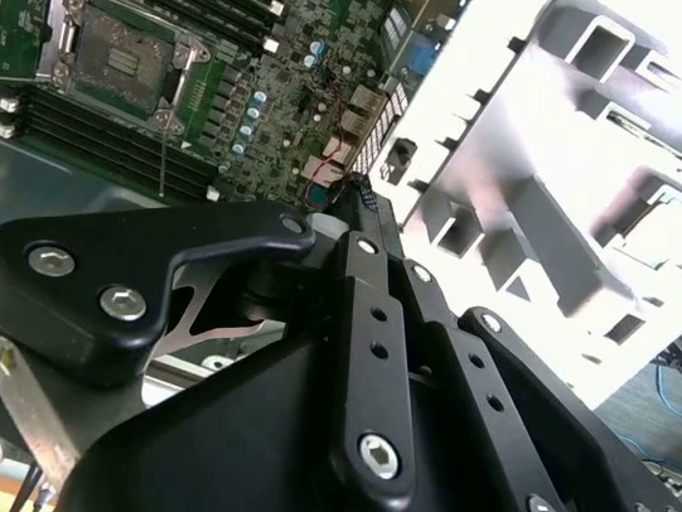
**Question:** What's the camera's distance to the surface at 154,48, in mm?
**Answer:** 317 mm

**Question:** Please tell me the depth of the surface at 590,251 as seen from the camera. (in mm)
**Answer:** 299 mm

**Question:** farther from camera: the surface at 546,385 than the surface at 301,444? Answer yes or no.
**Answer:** yes

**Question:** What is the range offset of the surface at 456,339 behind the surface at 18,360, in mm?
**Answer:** 29 mm

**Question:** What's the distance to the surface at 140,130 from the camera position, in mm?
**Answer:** 349 mm

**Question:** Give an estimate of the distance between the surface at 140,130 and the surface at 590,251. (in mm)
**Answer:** 307 mm

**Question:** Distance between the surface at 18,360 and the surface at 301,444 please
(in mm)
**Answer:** 43 mm

